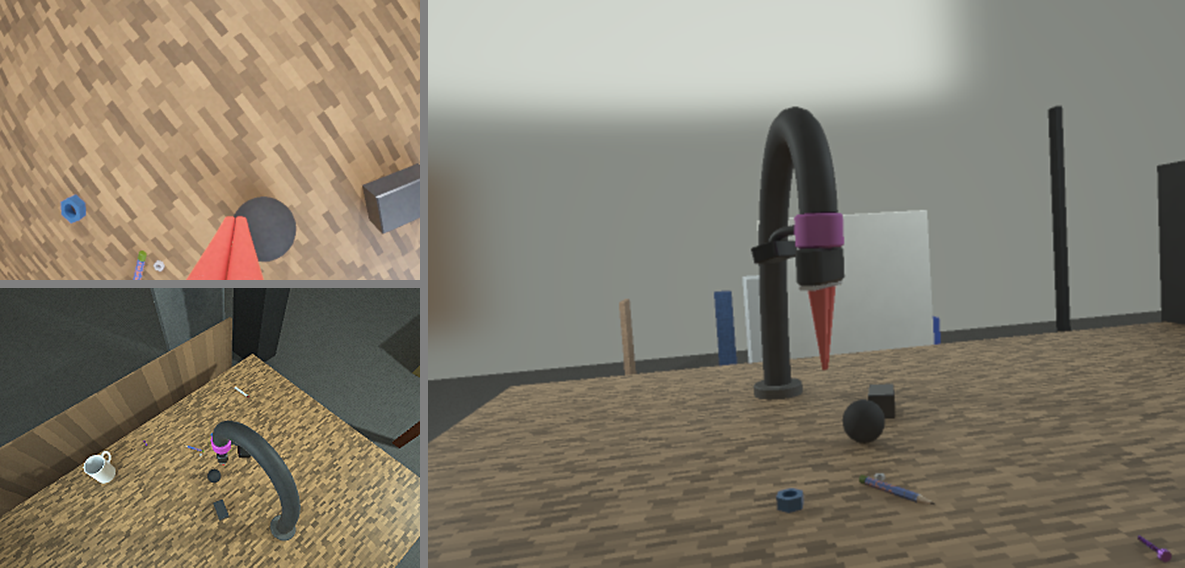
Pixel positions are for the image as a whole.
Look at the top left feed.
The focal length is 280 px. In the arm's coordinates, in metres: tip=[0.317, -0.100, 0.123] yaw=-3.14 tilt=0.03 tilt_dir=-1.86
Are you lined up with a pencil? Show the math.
Pencil: at (137, 278)
Going straight down, the gripper lands at: (241, 173)
Gap right in the image ≈ -0.117 m
Gap up in the image ≈ -0.119 m
Image right, in the arm's axes = (cos(yaw), sin(yaw)) = (cos(-3.14), sin(-3.14)) = (-1.000, -0.002)
Image up, in the arm's axes = (-sin(yaw), cos(yaw)) = (0.002, -1.000)
Move = gap right · image right + gap up · image up = -0.117 · (-1.000, -0.002) + (-0.119) · (0.002, -1.000) = (0.117, 0.119) m
New position = tip + move = (0.317, -0.100) + (0.117, 0.119) = (0.434, 0.019) m
Distance to move = √(0.117² + 0.119²) = 0.167 m
Lined up (within 0.02 m)? 0.167 ≥ 0.02, so no
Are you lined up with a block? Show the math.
Block: at (402, 197)
Going straight down, the gripper lands at: (241, 173)
Gap right in the image ≈ 0.143 m
Gap up in the image ≈ -0.012 m
Image right, in the arm's axes = (cos(yaw), sin(yaw)) = (cos(-3.14), sin(-3.14)) = (-1.000, -0.002)
Image up, in the arm's axes = (-sin(yaw), cos(yaw)) = (0.002, -1.000)
Move = gap right · image right + gap up · image up = 0.143 · (-1.000, -0.002) + (-0.012) · (0.002, -1.000) = (-0.143, 0.012) m
New position = tip + move = (0.317, -0.100) + (-0.143, 0.012) = (0.174, -0.088) m
Distance to move = √((-0.143)² + 0.012²) = 0.144 m
Lined up (within 0.02 m)? 0.144 ≥ 0.02, so no
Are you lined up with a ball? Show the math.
Ball: at (268, 226)
Going straight down, the gripper lands at: (241, 173)
Gap right in the image ≈ 0.022 m
Gap up in the image ≈ -0.027 m
Image right, in the arm's axes = (cos(yaw), sin(yaw)) = (cos(-3.14), sin(-3.14)) = (-1.000, -0.002)
Image up, in the arm's axes = (-sin(yaw), cos(yaw)) = (0.002, -1.000)
Move = gap right · image right + gap up · image up = 0.022 · (-1.000, -0.002) + (-0.027) · (0.002, -1.000) = (-0.022, 0.027) m
New position = tip + move = (0.317, -0.100) + (-0.022, 0.027) = (0.295, -0.073) m
Distance to move = √((-0.022)² + 0.027²) = 0.035 m
Lined up (within 0.02 m)? 0.035 ≥ 0.02, so no
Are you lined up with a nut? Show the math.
Nut: at (70, 211)
Going straight down, the gripper lands at: (241, 173)
Gap right in the image ≈ -0.189 m
Gap up in the image ≈ -0.044 m
Image right, in the arm's axes = (cos(yaw), sin(yaw)) = (cos(-3.14), sin(-3.14)) = (-1.000, -0.002)
Image up, in the arm's axes = (-sin(yaw), cos(yaw)) = (0.002, -1.000)
Move = gap right · image right + gap up · image up = -0.189 · (-1.000, -0.002) + (-0.044) · (0.002, -1.000) = (0.189, 0.044) m
New position = tip + move = (0.317, -0.100) + (0.189, 0.044) = (0.506, -0.056) m
Distance to move = √(0.189² + 0.044²) = 0.194 m
Lined up (within 0.02 m)? 0.194 ≥ 0.02, so no
